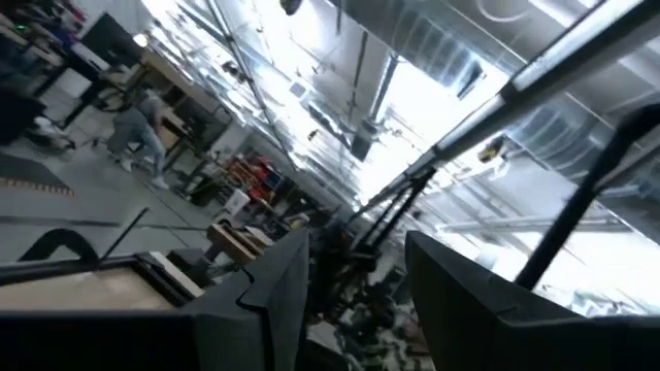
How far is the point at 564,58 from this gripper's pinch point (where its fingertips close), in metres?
1.308

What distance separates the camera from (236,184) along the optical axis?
4807 mm

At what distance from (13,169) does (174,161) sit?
7.056 ft

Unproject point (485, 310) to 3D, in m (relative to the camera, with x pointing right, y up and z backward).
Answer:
(0.028, -0.023, -0.061)

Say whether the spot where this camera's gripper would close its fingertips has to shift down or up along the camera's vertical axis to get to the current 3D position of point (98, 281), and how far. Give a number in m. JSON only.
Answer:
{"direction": "down", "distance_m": 0.134}

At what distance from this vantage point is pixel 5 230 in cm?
199.3

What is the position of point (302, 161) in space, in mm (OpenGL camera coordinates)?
(-435, 394, -4893)

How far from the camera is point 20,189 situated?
8.110 ft

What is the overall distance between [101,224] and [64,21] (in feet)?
6.908

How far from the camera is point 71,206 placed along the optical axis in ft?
9.028

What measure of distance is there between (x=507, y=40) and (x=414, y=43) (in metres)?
0.607

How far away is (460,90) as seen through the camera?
91.14 inches

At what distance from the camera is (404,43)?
7.605 feet

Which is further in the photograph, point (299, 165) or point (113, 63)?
point (299, 165)

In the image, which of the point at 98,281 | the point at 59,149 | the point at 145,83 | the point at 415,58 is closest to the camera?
the point at 98,281

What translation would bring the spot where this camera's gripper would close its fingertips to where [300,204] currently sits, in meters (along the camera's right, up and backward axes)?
(-0.471, -0.218, -4.743)

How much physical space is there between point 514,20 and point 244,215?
12.919 ft

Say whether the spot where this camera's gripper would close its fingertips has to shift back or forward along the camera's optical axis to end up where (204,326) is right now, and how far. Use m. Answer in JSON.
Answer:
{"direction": "back", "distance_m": 0.075}

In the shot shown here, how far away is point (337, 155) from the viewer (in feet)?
16.251

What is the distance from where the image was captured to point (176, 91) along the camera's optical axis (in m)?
4.657

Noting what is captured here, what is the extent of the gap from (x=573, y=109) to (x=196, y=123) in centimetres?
443.9

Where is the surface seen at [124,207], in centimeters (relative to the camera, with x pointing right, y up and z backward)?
(-214.1, -20.0, -340.8)

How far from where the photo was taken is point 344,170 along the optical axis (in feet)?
16.282

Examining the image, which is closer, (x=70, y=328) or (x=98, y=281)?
(x=70, y=328)

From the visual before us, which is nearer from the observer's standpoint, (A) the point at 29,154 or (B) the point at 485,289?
(B) the point at 485,289

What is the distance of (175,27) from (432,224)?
436.1 centimetres

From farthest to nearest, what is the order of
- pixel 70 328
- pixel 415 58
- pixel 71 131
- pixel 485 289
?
pixel 71 131 → pixel 415 58 → pixel 485 289 → pixel 70 328
